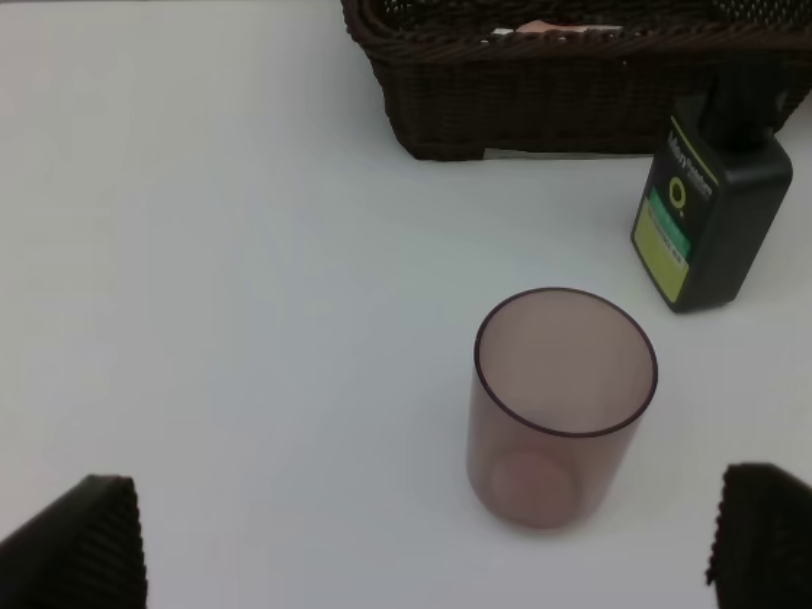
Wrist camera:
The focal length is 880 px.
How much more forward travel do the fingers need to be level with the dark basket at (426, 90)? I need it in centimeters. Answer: 37.9 cm
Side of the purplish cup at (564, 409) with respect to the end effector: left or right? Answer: right
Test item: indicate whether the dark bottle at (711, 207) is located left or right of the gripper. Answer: right
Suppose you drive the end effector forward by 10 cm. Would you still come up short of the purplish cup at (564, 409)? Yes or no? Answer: yes
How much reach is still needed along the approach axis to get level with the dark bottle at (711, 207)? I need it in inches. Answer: 11.1 in
